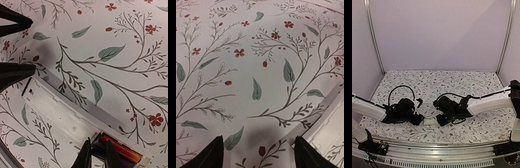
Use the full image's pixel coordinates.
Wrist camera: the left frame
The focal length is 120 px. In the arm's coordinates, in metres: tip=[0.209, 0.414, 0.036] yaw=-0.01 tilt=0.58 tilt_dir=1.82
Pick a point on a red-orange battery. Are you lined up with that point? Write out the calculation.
Red-orange battery: at (120, 147)
Spot straight below the gripper: (101, 134)
Offset right in the image: about 0.020 m
Offset up in the image: about -0.004 m
Image right, in the arm's axes = (cos(yaw), sin(yaw)) = (cos(-0.01), sin(-0.01)) = (1.000, -0.010)
Image up, in the arm's axes = (-sin(yaw), cos(yaw)) = (0.010, 1.000)
Move = offset right * image right + offset up * image up = 0.020 * (1.000, -0.010) + (-0.004) * (0.010, 1.000) = (0.020, -0.004) m
New position = tip + move = (0.209, 0.414) + (0.020, -0.004) = (0.229, 0.410) m
Length of the move = sqrt(0.020^2 + (-0.004)^2) = 0.02040 m
Lined up (within 0.02 m)? 0.02040 >= 0.02, so no
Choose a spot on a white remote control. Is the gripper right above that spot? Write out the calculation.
White remote control: at (60, 112)
Spot straight below the gripper: (101, 134)
Offset right in the image: about -0.035 m
Offset up in the image: about 0.028 m
Image right, in the arm's axes = (cos(yaw), sin(yaw)) = (cos(-0.01), sin(-0.01)) = (1.000, -0.010)
Image up, in the arm's axes = (-sin(yaw), cos(yaw)) = (0.010, 1.000)
Move = offset right * image right + offset up * image up = -0.035 * (1.000, -0.010) + 0.028 * (0.010, 1.000) = (-0.035, 0.028) m
New position = tip + move = (0.209, 0.414) + (-0.035, 0.028) = (0.174, 0.442) m
Length of the move = sqrt((-0.035)^2 + 0.028^2) = 0.045 m
Lined up (within 0.02 m)? 0.045 >= 0.02, so no
